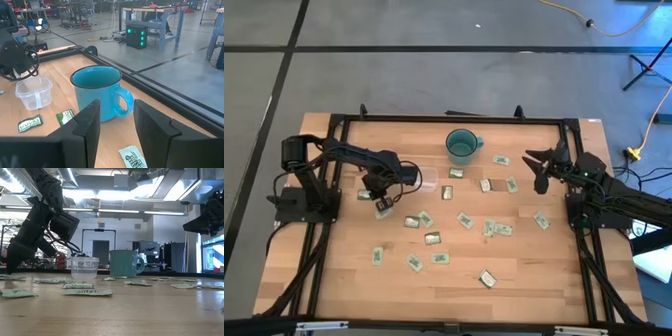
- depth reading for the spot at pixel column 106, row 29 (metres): 4.8
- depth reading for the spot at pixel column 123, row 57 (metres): 3.1
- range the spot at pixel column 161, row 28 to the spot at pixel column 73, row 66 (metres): 3.2
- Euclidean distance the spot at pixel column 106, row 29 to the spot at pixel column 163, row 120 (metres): 5.0
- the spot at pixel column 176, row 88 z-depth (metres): 2.0
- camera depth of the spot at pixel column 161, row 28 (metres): 3.3
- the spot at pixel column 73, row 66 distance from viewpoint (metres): 0.6
